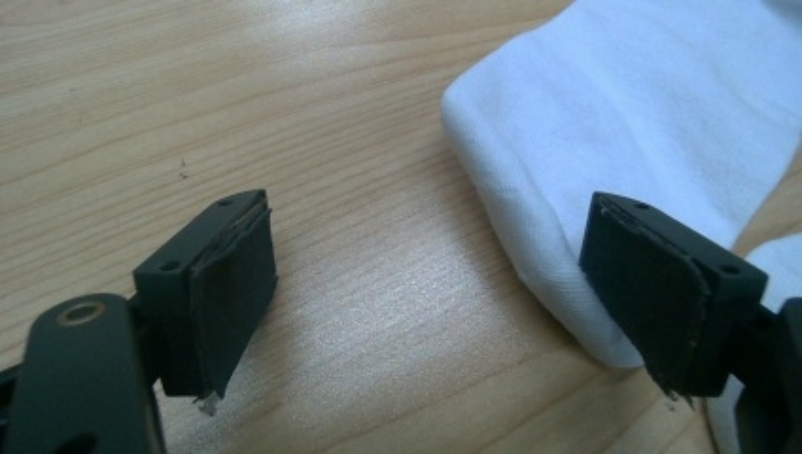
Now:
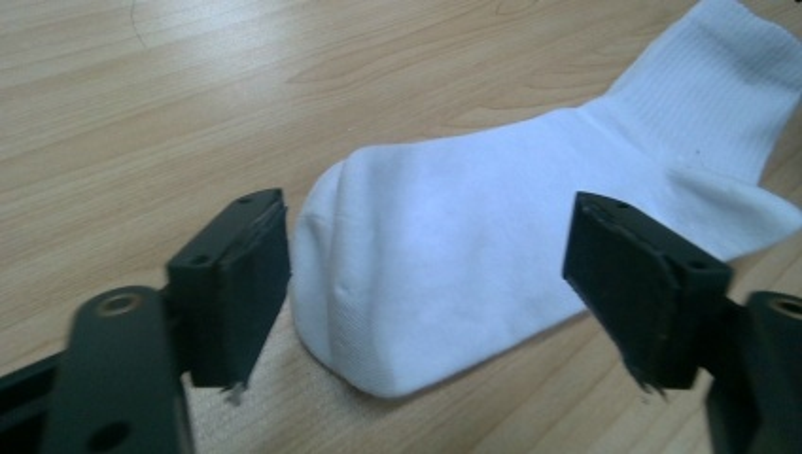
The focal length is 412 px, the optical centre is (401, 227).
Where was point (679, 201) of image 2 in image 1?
out of view
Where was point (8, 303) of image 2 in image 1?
[220, 62]
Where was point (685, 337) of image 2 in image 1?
on the gripper
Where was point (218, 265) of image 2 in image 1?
on the gripper
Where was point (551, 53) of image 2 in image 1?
out of view
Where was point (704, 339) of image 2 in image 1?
on the gripper
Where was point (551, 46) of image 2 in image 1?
out of view
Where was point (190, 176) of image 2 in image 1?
out of view
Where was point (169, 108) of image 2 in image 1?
out of view
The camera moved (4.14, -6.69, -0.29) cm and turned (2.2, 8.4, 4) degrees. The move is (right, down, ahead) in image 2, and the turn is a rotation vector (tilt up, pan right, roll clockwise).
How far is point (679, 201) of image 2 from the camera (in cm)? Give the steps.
Same point in image 1: out of view, so can't triangulate
Depth ≈ 16.1 cm
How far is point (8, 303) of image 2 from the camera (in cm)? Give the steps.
Same point in image 1: (220, 62)
Lens distortion: small
Without the rotation = (220, 62) rotated by (-2.2, -8.4, -4) degrees = (134, 83)
Shift in y = 83 − 303 = -220 px
Pixels from centre = 83 − 227 = -144 px
Depth = (focal length × move down − pixels from centre × move ahead) / shift = (412 × (-6.69) − (-144) × (-0.29)) / (-220) = (-2756.28 − 41.76) / (-220) = -2798.04 / (-220) = 12.7 cm
